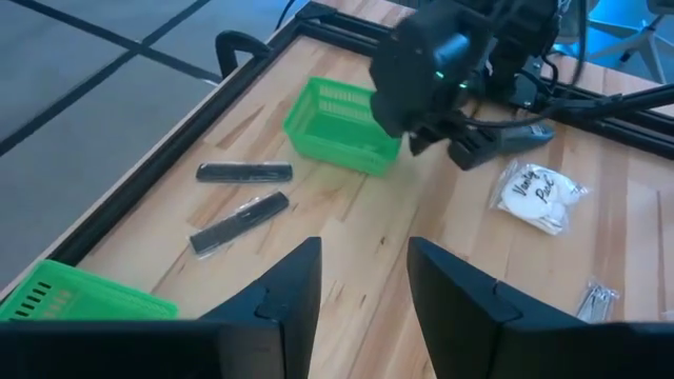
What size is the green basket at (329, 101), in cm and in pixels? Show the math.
Actual size ~ 16.0 cm
Edge pixels: (291, 110), (399, 140)
Size in the image = sqrt((399 - 291)**2 + (140 - 110)**2) = 112 px
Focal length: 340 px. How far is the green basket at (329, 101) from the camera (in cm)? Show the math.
Depth = focal length * actual size / size in the image = 340 * 16.0 / 112 = 48.6 cm
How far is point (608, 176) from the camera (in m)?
0.487
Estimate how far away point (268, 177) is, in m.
0.460
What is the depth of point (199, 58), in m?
1.885
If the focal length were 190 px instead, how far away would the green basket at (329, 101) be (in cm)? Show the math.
Depth = focal length * actual size / size in the image = 190 * 16.0 / 112 = 27.1 cm
